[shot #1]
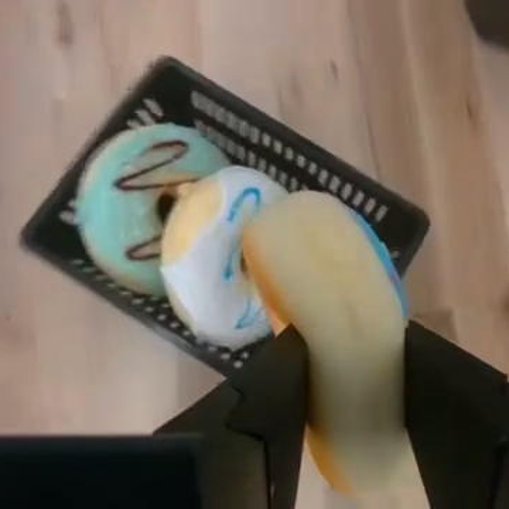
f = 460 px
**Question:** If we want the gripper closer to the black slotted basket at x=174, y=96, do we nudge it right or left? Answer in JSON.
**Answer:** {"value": "left"}

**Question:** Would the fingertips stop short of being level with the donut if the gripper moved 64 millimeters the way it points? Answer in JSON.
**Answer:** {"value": true}

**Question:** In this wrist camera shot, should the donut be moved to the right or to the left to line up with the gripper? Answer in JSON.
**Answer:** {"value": "right"}

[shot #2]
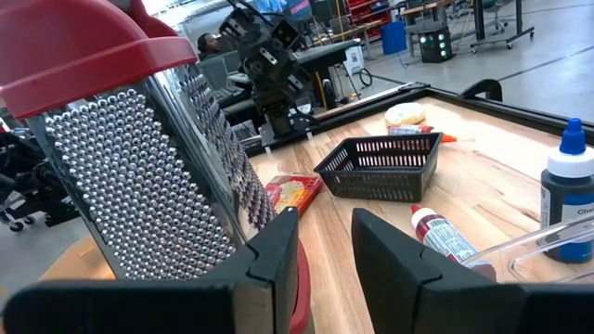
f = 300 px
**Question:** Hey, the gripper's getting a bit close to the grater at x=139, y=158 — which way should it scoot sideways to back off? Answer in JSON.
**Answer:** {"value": "right"}

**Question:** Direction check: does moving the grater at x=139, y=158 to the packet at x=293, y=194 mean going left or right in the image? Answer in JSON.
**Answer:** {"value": "right"}

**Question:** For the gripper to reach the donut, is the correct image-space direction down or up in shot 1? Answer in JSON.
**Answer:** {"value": "up"}

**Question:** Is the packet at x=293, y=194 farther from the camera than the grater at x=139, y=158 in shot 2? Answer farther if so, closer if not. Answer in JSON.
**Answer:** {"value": "farther"}

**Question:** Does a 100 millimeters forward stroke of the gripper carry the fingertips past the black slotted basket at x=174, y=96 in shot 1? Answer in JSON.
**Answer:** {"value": false}

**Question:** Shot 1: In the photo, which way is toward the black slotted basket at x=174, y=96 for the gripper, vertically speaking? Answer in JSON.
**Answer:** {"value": "up"}

